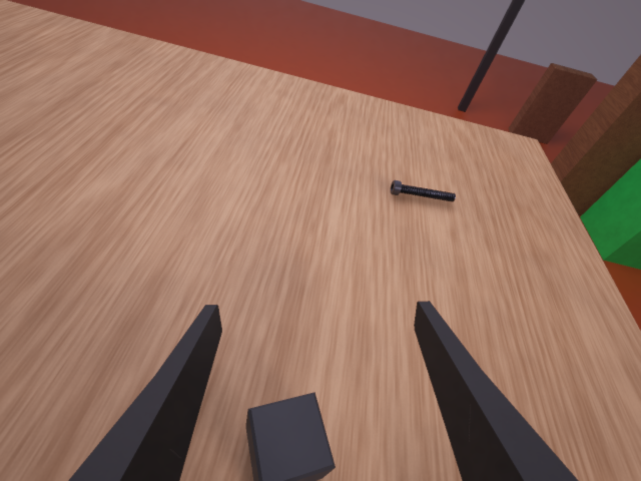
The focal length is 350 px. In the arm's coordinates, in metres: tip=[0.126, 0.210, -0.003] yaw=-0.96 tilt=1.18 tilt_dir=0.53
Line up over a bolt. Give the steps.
Bolt: at (421, 191)
Spot straight below the gripper: (305, 348)
Error right in the image ≈ 0.095 m
Error up in the image ≈ 0.141 m
Image right, in the arm's axes = (cos(yaw), sin(yaw)) = (cos(-0.96), sin(-0.96)) = (0.574, -0.819)
Image up, in the arm's axes = (-sin(yaw), cos(yaw)) = (0.819, 0.574)
Move = error right × image right + error up × image up = 0.095 × (0.574, -0.819) + 0.141 × (0.819, 0.574) = (0.170, 0.003) m
Goal = tip + move = (0.126, 0.210) + (0.170, 0.003) = (0.296, 0.213) m
Length of the move = √(0.170² + 0.003²) = 0.170 m
Already lined up (within 0.02 m)? 0.170 ≥ 0.02, so no
